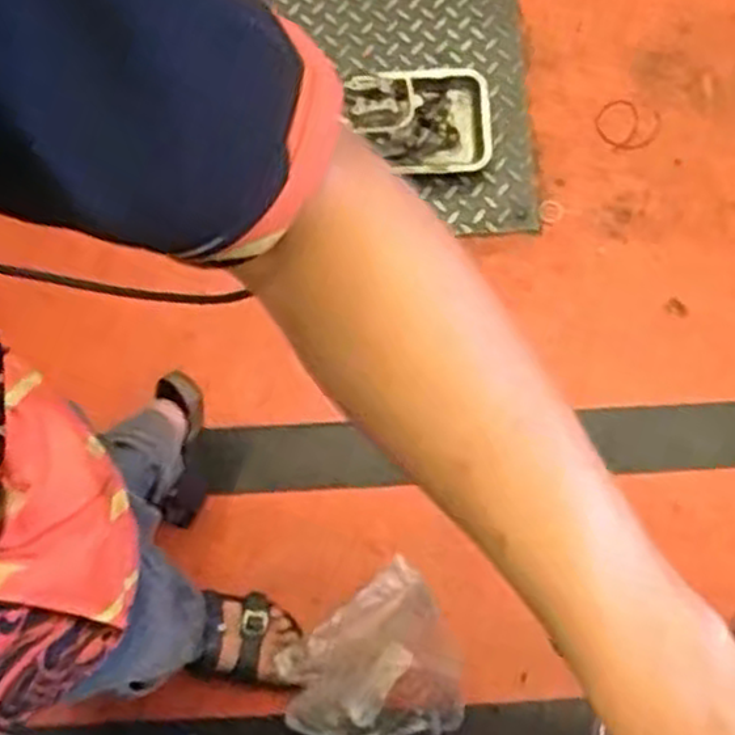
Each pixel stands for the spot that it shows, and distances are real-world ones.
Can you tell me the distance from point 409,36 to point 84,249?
0.676m

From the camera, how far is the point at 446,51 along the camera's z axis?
1604 mm

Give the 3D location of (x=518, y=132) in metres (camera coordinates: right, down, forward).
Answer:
(0.259, -0.403, 1.560)

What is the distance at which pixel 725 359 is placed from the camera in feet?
4.711

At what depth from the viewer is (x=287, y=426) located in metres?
1.470

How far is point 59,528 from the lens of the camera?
481 mm

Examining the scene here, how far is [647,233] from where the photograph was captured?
1503mm

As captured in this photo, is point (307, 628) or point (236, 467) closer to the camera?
point (307, 628)

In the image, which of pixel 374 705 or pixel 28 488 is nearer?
pixel 28 488

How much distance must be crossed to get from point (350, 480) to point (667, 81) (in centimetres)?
87.7

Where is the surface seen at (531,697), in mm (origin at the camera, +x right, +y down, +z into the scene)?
(235, 472, 1340)

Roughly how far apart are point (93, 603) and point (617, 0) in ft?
4.796

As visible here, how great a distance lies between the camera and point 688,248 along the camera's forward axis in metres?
1.490

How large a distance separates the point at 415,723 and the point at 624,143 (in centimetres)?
98.4

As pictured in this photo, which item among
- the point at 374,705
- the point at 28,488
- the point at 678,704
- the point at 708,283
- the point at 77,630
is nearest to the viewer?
the point at 678,704

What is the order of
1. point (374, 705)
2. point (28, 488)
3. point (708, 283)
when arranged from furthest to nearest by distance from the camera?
point (708, 283) > point (374, 705) > point (28, 488)

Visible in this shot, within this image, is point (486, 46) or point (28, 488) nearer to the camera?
point (28, 488)

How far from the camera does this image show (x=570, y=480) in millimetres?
327

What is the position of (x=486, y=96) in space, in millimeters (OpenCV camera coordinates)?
(207, -471, 1576)

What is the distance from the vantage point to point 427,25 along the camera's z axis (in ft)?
5.313

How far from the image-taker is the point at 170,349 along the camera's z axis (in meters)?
1.509

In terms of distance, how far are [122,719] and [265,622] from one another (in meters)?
0.262

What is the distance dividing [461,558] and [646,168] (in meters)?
0.721
